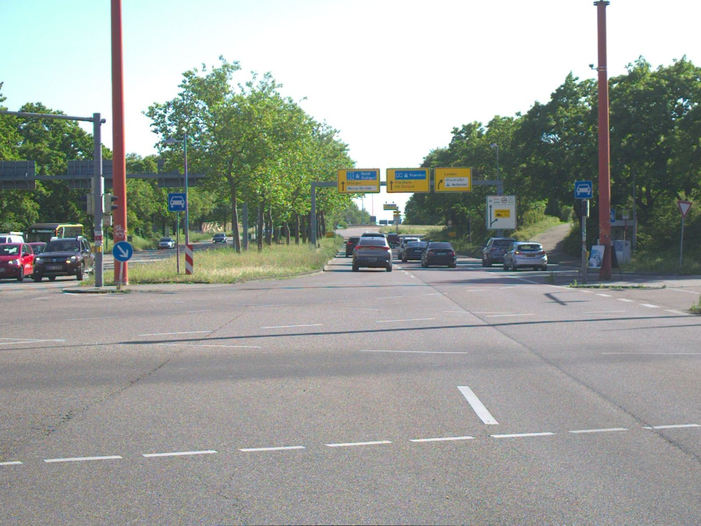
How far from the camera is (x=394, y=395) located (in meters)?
14.8

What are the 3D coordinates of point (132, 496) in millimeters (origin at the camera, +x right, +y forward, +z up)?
(-1337, 9200, -1424)

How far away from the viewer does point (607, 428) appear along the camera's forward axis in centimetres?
1246

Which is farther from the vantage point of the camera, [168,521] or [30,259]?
[30,259]

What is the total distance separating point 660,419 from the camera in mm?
13040

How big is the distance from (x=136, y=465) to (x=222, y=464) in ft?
1.96

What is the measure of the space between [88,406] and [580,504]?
6142 millimetres

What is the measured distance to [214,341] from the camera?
22.1 metres

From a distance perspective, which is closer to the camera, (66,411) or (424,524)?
(424,524)

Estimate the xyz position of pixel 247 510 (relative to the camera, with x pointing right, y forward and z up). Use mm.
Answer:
(-603, 8796, -1443)

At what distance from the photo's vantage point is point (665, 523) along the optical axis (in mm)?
8361

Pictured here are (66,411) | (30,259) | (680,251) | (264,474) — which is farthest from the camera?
(680,251)

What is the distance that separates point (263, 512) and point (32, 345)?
1290 cm

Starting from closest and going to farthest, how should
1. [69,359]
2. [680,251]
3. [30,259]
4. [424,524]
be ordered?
[424,524]
[69,359]
[30,259]
[680,251]

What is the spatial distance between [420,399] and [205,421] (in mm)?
2547

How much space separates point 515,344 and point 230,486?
12.5m

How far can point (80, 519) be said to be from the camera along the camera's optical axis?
848 cm

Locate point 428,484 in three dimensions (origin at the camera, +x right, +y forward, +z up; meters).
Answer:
(0.51, 9.72, -1.42)

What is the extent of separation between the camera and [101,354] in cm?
1963

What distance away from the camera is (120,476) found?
32.5ft

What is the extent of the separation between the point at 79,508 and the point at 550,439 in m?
4.41

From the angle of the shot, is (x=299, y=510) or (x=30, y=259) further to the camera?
(x=30, y=259)

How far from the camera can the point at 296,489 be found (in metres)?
9.48
